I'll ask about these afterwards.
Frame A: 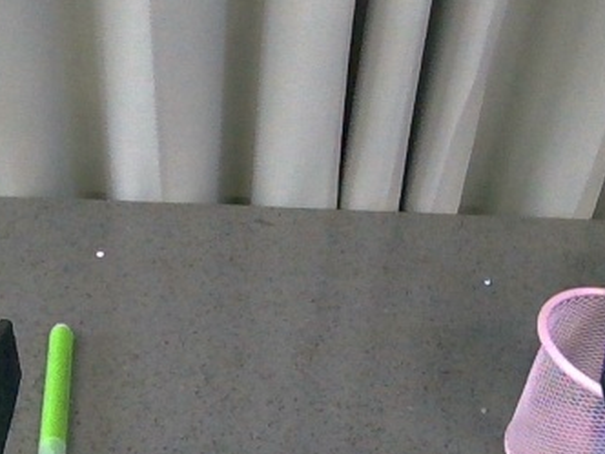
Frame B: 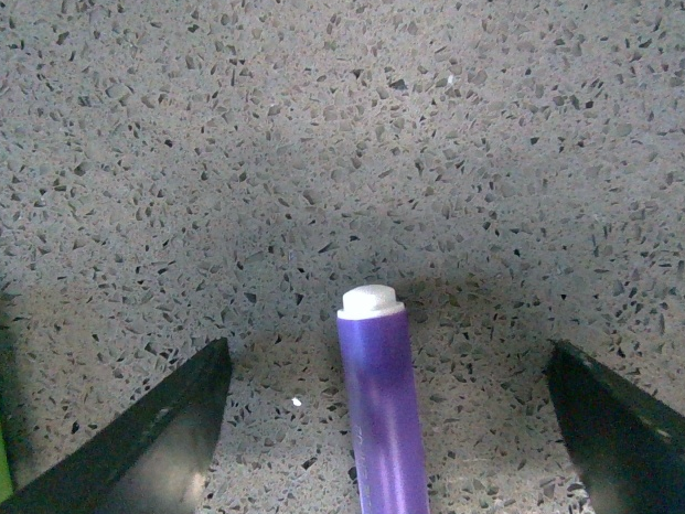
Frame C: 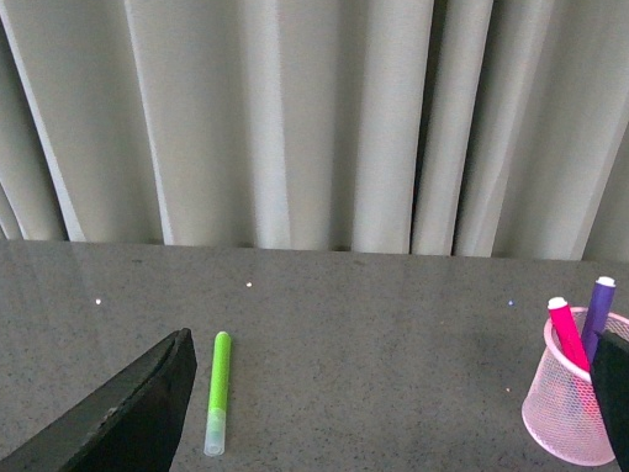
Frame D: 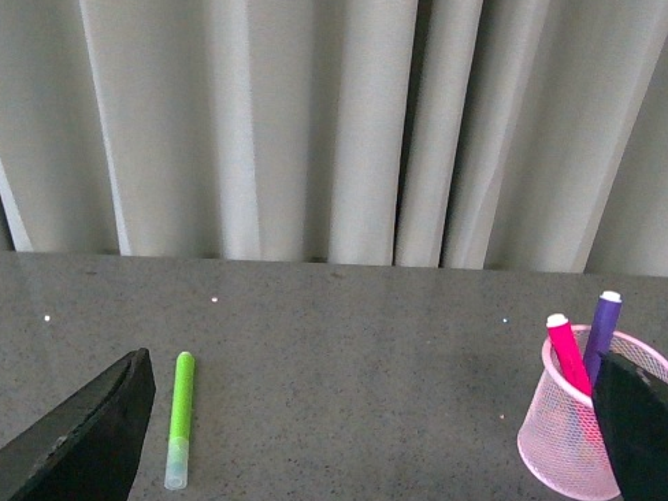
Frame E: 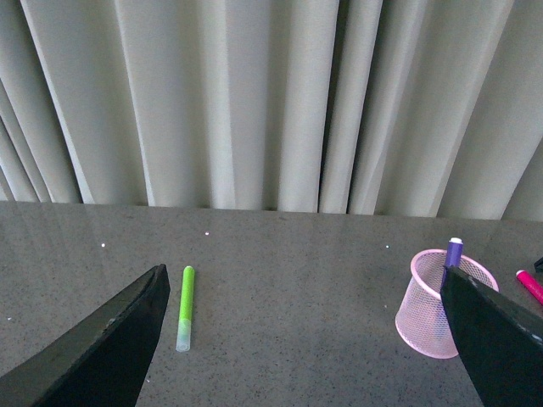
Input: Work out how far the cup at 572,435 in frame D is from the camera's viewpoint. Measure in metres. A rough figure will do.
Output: 0.38 meters
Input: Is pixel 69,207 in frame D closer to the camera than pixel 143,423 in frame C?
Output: No
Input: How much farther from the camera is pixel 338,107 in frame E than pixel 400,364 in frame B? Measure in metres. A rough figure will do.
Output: 0.46 meters
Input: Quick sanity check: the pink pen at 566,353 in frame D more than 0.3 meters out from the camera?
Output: Yes
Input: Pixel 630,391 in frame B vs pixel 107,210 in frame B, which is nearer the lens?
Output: Pixel 630,391 in frame B
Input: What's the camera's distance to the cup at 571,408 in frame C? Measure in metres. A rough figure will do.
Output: 0.36 meters
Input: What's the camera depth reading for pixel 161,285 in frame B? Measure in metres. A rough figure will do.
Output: 0.10 meters
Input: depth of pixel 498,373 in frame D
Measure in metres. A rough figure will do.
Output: 0.51 meters
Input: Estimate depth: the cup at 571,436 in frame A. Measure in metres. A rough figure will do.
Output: 0.40 meters
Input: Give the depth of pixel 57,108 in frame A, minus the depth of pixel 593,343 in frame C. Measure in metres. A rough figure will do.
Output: 0.26 meters
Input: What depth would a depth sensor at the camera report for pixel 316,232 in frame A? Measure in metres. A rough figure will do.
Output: 0.64 meters
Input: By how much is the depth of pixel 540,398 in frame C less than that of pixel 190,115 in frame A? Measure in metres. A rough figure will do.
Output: 0.23 meters
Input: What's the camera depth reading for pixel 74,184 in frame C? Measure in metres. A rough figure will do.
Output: 0.63 meters
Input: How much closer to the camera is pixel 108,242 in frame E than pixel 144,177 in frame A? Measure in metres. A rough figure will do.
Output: 0.09 meters
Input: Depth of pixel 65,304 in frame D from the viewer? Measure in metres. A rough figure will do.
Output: 0.56 meters
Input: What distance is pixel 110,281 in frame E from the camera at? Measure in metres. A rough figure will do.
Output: 0.48 meters
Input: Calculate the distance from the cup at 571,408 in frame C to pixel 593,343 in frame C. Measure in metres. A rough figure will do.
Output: 0.05 meters
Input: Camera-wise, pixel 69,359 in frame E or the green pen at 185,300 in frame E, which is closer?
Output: Pixel 69,359 in frame E
